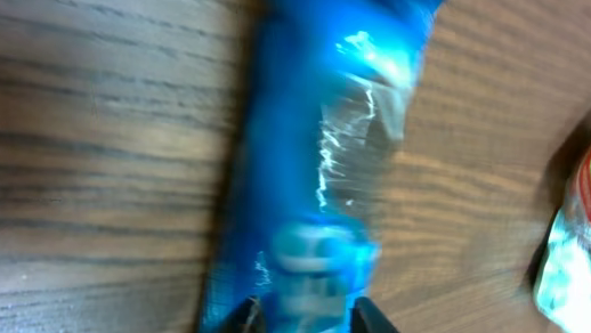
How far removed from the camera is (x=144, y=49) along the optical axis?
4.04 inches

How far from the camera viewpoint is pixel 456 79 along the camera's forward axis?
184mm

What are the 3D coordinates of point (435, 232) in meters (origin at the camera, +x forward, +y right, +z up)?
(0.202, 0.078, -0.036)

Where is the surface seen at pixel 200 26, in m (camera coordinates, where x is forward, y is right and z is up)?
(0.110, -0.028, 0.041)

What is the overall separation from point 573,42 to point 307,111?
0.247 m

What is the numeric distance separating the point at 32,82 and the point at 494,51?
205 millimetres

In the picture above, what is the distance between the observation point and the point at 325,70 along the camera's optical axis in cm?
10.2

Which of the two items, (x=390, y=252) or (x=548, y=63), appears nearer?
(x=390, y=252)

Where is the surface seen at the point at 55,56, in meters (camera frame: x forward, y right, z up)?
(0.092, -0.058, 0.027)

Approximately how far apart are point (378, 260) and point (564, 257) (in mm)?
205

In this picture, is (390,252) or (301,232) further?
(390,252)

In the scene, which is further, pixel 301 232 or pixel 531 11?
pixel 531 11

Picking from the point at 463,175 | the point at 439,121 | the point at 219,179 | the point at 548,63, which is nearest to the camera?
the point at 219,179

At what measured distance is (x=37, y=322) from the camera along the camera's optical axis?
3.97 inches

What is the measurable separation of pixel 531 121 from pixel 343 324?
0.684 feet

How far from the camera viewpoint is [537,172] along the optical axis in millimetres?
261

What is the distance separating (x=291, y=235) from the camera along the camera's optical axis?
0.333ft

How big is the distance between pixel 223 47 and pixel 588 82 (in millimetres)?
297

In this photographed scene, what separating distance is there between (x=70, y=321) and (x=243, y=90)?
0.086 meters

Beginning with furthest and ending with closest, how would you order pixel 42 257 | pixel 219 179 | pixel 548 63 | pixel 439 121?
1. pixel 548 63
2. pixel 439 121
3. pixel 219 179
4. pixel 42 257

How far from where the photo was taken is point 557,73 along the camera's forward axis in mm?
245

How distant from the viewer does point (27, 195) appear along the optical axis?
0.310ft

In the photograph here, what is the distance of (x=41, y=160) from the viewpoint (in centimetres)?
9.4
